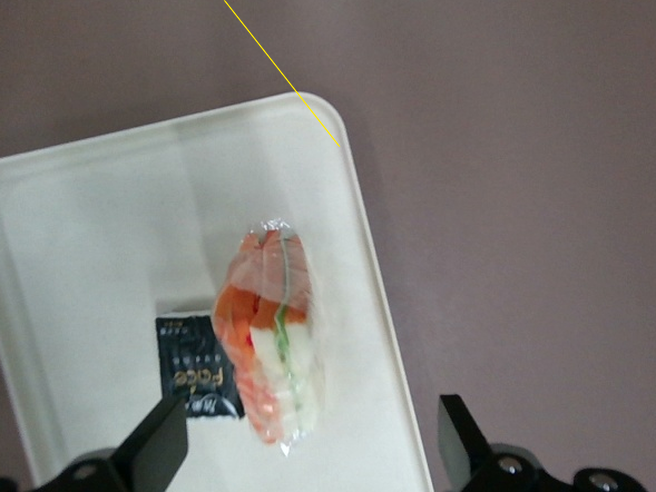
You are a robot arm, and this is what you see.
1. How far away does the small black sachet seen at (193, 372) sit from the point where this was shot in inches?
11.1 in
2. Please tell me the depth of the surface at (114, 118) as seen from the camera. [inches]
12.0 in
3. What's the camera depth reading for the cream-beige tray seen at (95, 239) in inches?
12.0 in
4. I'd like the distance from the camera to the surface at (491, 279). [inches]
12.5 in
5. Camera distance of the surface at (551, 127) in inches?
12.5 in
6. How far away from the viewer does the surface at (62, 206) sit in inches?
12.0 in
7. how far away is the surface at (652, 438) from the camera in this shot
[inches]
12.7 in
